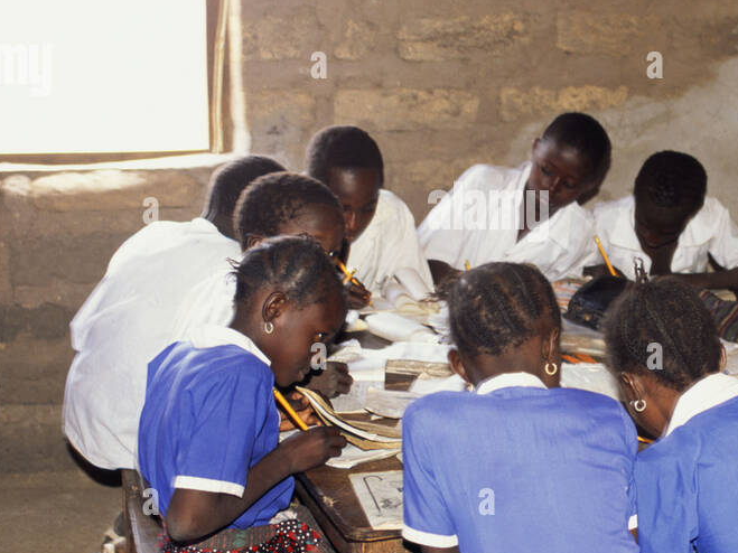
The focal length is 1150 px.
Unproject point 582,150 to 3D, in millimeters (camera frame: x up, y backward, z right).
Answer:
(441, -3967, 747)

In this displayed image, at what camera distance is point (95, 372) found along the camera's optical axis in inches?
119

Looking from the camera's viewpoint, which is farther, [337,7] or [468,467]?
[337,7]

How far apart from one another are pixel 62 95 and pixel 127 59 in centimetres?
28

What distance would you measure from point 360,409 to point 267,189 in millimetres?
654

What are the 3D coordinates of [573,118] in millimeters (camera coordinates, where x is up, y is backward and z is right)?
(563, -4026, 726)

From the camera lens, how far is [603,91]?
186 inches

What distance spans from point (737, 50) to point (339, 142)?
6.32 ft

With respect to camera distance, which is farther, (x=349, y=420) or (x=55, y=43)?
(x=55, y=43)

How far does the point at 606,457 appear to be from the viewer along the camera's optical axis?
6.11 ft

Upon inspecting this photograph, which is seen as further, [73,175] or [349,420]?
[73,175]

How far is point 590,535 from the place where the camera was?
6.04 ft

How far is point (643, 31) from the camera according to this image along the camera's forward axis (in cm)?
471

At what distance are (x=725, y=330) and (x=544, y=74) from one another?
1.86 meters

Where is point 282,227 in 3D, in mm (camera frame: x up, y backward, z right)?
(120, -2870, -209)

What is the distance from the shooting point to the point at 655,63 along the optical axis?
473 cm

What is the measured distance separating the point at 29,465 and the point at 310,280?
107 inches

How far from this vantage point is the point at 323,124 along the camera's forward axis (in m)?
4.58

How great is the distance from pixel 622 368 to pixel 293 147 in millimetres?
2815

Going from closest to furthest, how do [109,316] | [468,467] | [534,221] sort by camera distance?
[468,467] → [109,316] → [534,221]

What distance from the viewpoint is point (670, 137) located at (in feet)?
15.7

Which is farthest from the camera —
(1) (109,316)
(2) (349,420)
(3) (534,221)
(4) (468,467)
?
(3) (534,221)

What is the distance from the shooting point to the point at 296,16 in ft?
14.8
